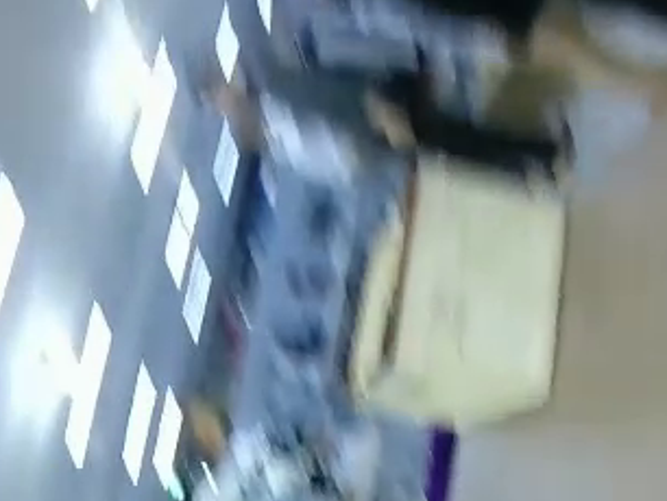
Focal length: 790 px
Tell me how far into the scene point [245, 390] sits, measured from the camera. 5.253 m
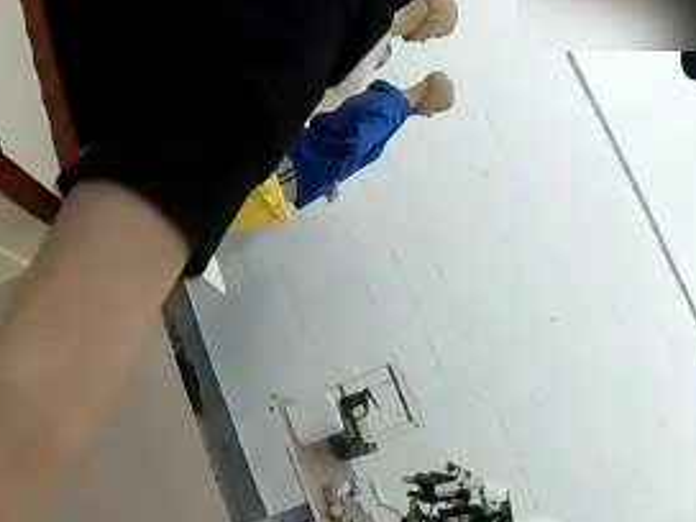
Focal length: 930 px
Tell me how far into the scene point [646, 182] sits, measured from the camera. 4.259 m
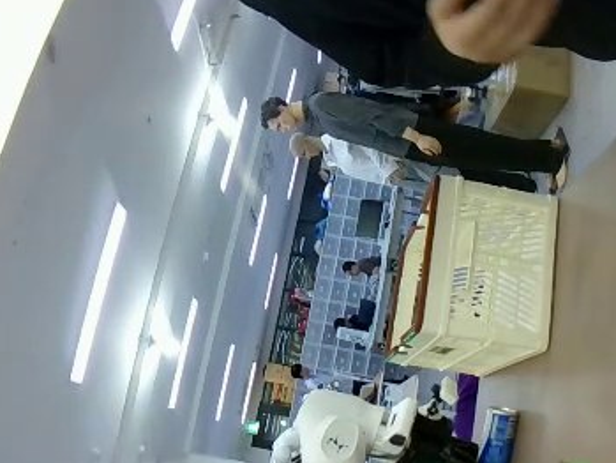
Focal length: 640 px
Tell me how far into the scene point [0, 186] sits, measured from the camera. 2.194 m
